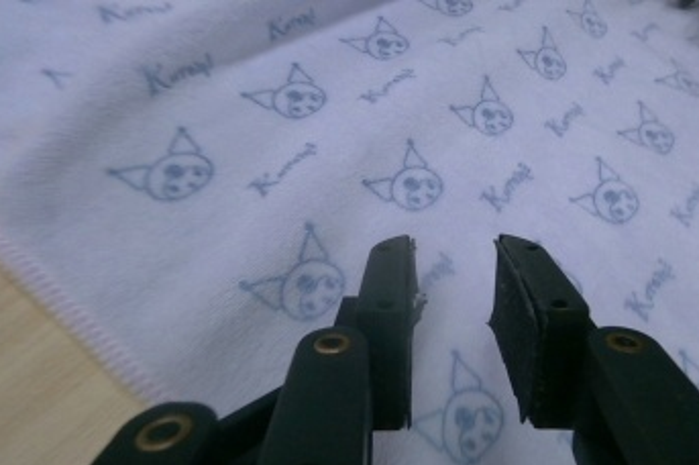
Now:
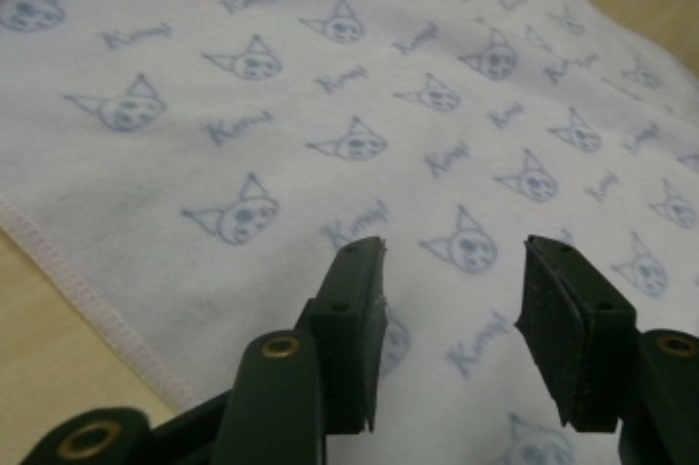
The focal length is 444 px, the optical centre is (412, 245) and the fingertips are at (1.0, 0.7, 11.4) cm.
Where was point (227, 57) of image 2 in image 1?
[267, 92]
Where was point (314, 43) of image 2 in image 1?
[357, 64]
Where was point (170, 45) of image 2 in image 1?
[209, 86]
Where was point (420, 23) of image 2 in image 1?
[465, 27]
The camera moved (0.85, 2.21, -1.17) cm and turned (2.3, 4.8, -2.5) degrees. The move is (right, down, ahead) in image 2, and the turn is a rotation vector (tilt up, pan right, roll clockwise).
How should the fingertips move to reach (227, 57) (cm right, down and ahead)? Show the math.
In image 1: (267, 92)
Lens distortion: small
With the camera's turn undone = (267, 92) rotated by (-2.3, -4.8, 2.5) degrees = (234, 100)
Shift in y = 100 - 57 = 43 px
Pixels from centre = 100 - 245 = -145 px
Depth = (focal length × move down - pixels from centre × move ahead) / shift = (444 × 2.21 - (-145) × (-1.17)) / 43 = (981.24 - 169.65) / 43 = 811.59 / 43 = 18.9 cm
Right of the camera = (x - centre x) × depth / focal length = (227 - 412) × 18.9 / 444 = -7.9 cm
Down from the camera = (y - centre y) × depth / focal length = (57 - 245) × 18.9 / 444 = -8.0 cm
From the fingertips = (right, down, depth) - fingertips = (-7.9, -8.0, 18.9) - (1.0, 0.7, 11.4) = (-8.9, -8.7, 7.5) cm
Between the fingers? no
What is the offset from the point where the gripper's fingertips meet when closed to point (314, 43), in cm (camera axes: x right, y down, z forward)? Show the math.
In image 1: (357, 64)
Lens distortion: small
With the camera's turn undone = (357, 64) rotated by (-2.3, -4.8, 2.5) degrees = (328, 79)
Shift in y = 79 - 43 = 36 px
Pixels from centre = 79 - 245 = -166 px
Depth = (focal length × move down - pixels from centre × move ahead) / shift = (444 × 2.21 - (-166) × (-1.17)) / 36 = (981.24 - 194.22) / 36 = 787.02 / 36 = 21.9 cm
Right of the camera = (x - centre x) × depth / focal length = (314 - 412) × 21.9 / 444 = -4.8 cm
Down from the camera = (y - centre y) × depth / focal length = (43 - 245) × 21.9 / 444 = -10.0 cm
From the fingertips = (right, down, depth) - fingertips = (-4.8, -10.0, 21.9) - (1.0, 0.7, 11.4) = (-5.8, -10.7, 10.5) cm
Between the fingers? no
